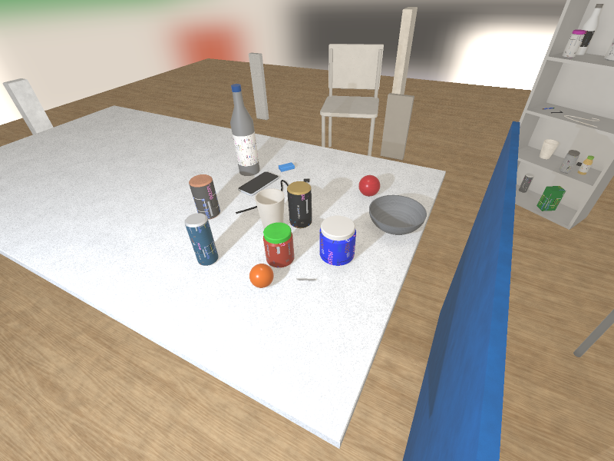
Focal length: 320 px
how far the phone at (258, 184) from the spot at (384, 231)
Reply in plain English. About 471 millimeters.
how far the bottle at (243, 135) from the jar at (278, 244)
Reply in plain English. About 491 millimeters.
how far the cup at (270, 210) from the spot at (23, 141)
Reply in plain English. About 1395 millimeters.
how far the spot at (156, 312) from the spot at (205, 207)
Reply in plain English. About 338 millimeters.
how far the spot at (241, 111) from the spot at (240, 141)
Reply in plain English. About 99 millimeters.
Checking: how far is the cup at (270, 210) from my camera right now? Reply in plain English. It's roughly 853 millimeters from the lens.
Answer this for the image: the jar at (278, 244) closer to the camera than the bottle at (243, 135)? Yes
